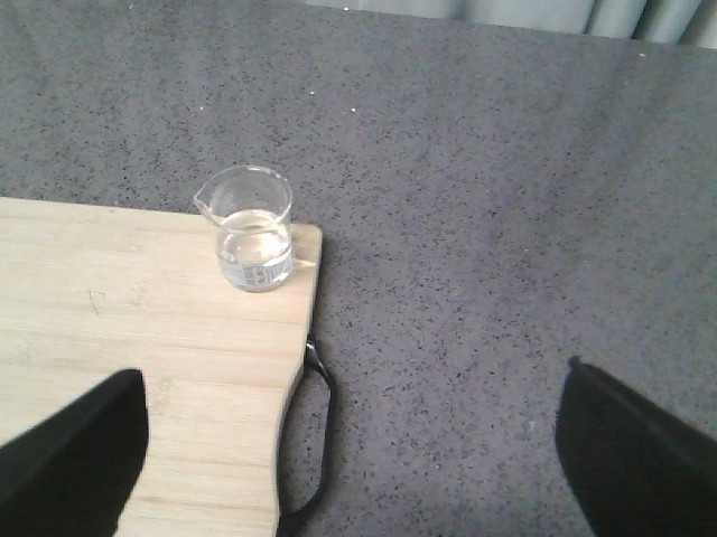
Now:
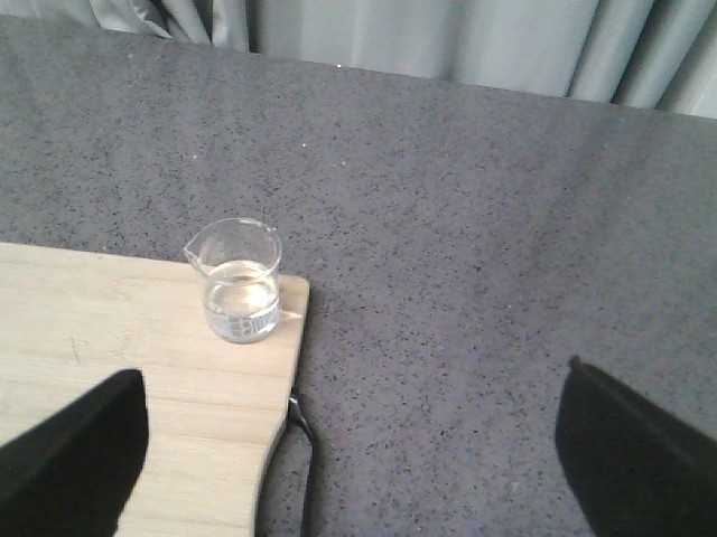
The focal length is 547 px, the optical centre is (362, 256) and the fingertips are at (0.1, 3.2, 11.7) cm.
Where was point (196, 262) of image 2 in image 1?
[206, 211]
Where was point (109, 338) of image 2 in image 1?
[125, 289]
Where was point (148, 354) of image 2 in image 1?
[165, 304]
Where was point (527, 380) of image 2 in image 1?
[543, 323]
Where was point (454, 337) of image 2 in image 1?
[469, 282]
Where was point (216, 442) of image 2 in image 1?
[235, 387]
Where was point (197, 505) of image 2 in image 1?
[219, 446]
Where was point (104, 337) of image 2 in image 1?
[120, 288]
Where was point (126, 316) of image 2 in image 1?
[140, 267]
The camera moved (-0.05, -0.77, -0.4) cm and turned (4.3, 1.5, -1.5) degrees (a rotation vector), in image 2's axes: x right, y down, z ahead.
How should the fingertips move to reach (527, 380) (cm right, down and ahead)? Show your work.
Same point in image 1: (543, 323)
Lens distortion: small
Without the rotation = (543, 323) rotated by (-4.3, -1.5, 1.5) degrees = (527, 369)
Disparity in y = 369 - 380 = -11 px
Pixels from centre = 369 - 256 = 113 px
Depth = (focal length * move down - pixels from centre * move ahead) / disparity = (547 * (-0.77) - 113 * (-0.4)) / (-11) = (-421.19 - (-45.2)) / (-11) = -375.99 / (-11) = 34.2 cm
Right of the camera = (x - centre x) * depth / focal length = (527 - 362) * 34.2 / 547 = 10.3 cm
Down from the camera = (y - centre y) * depth / focal length = (380 - 256) * 34.2 / 547 = 7.8 cm
From the fingertips = (right, down, depth) - fingertips = (10.3, 7.8, 34.2) - (0.1, 3.2, 11.7) = (10.2, 4.6, 22.5) cm
Would closing now pinch that exact spot? no
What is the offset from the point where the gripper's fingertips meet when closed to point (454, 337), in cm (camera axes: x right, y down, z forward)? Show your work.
Same point in image 1: (469, 282)
Lens distortion: small
Without the rotation = (469, 282) rotated by (-4.3, -1.5, 1.5) degrees = (454, 326)
Disparity in y = 326 - 337 = -11 px
Pixels from centre = 326 - 256 = 70 px
Depth = (focal length * move down - pixels from centre * move ahead) / disparity = (547 * (-0.77) - 70 * (-0.4)) / (-11) = (-421.19 - (-28)) / (-11) = -393.19 / (-11) = 35.7 cm
Right of the camera = (x - centre x) * depth / focal length = (454 - 362) * 35.7 / 547 = 6.0 cm
Down from the camera = (y - centre y) * depth / focal length = (337 - 256) * 35.7 / 547 = 5.3 cm
From the fingertips = (right, down, depth) - fingertips = (6.0, 5.3, 35.7) - (0.1, 3.2, 11.7) = (5.9, 2.1, 24.0) cm
Would closing now pinch that exact spot? no
